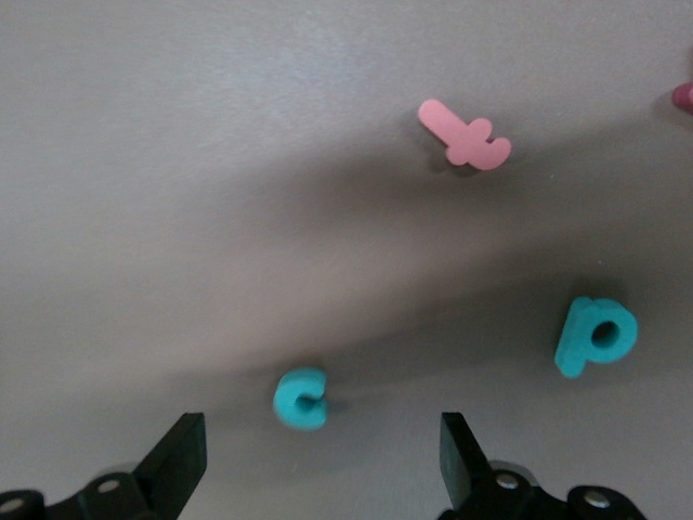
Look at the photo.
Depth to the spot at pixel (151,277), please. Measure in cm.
It's roughly 16.7 centimeters from the lens.
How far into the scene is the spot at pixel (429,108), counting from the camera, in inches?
It's roughly 5.5 inches from the lens.
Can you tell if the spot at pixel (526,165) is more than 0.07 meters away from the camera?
Yes.
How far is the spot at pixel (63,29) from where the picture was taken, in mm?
Approximately 141 millimeters.
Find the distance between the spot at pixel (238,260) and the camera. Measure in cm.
Somewhere near 16.3 centimeters.
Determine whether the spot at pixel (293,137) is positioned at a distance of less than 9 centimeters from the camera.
No.
